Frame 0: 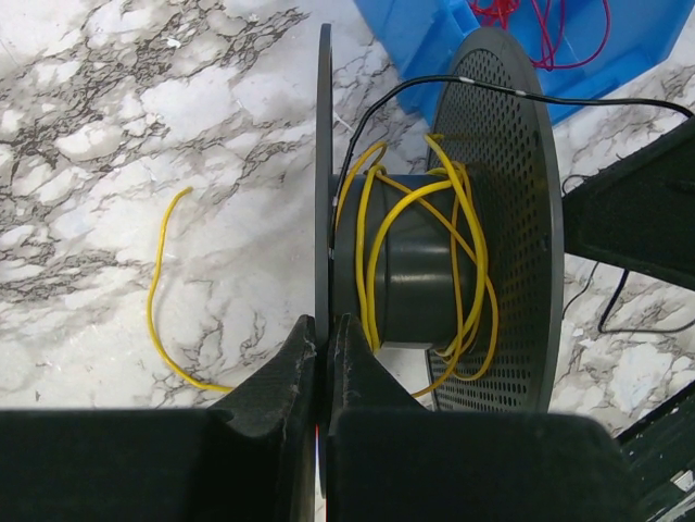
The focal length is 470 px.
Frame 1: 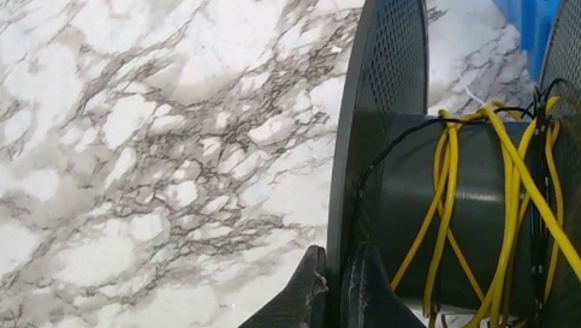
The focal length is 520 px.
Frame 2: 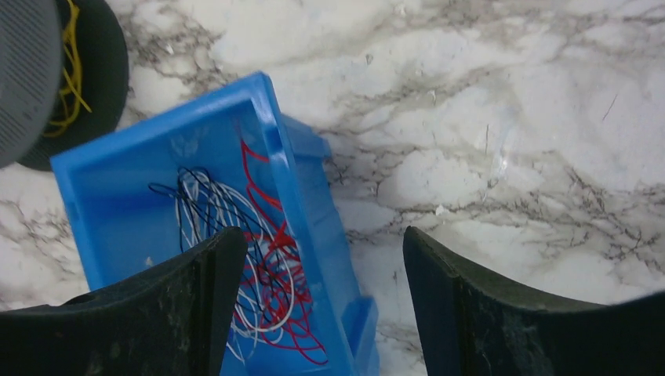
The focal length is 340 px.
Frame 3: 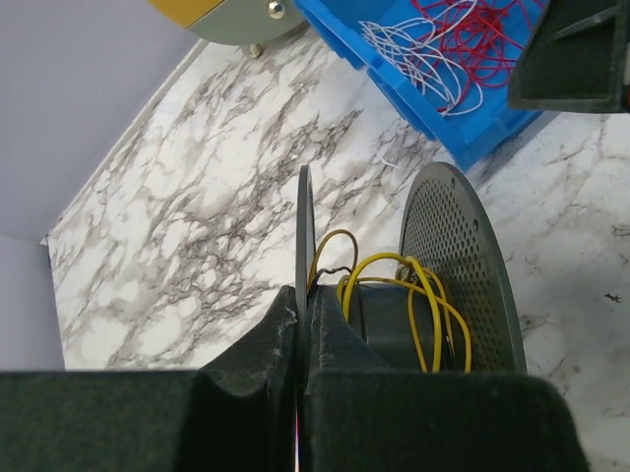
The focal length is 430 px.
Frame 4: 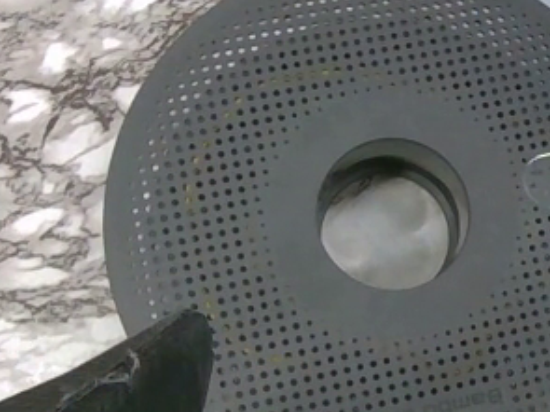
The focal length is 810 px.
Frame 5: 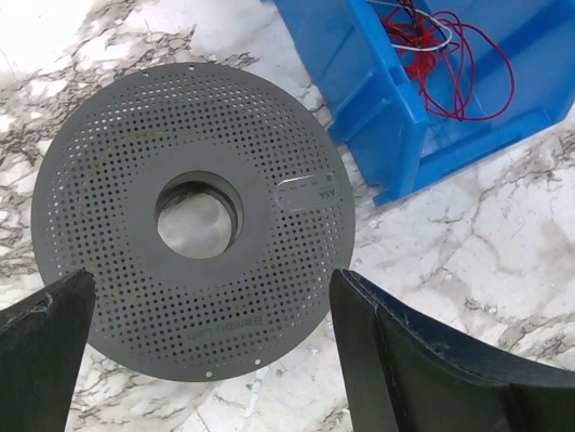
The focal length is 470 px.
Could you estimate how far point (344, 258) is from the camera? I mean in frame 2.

about 27.0 cm

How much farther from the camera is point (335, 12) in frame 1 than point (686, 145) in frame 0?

32.8 cm

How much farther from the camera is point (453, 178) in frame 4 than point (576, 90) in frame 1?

15.8 cm

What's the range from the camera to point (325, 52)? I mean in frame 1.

about 43.3 cm

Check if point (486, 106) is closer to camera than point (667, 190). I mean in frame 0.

no

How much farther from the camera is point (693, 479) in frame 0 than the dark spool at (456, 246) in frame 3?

18.8 cm

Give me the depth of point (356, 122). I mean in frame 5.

about 33.3 cm

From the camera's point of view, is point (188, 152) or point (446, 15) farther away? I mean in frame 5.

point (446, 15)

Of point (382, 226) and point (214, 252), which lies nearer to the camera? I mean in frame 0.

point (382, 226)

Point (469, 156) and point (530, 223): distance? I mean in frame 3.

about 6.9 cm

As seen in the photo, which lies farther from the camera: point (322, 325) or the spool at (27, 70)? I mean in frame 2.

the spool at (27, 70)

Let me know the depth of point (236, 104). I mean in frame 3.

about 57.1 cm

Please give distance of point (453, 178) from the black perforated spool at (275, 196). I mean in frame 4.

about 6.5 cm

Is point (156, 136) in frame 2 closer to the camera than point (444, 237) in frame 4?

yes

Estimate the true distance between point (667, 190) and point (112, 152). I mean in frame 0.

about 30.3 cm

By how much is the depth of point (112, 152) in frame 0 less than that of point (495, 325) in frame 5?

9.0 cm

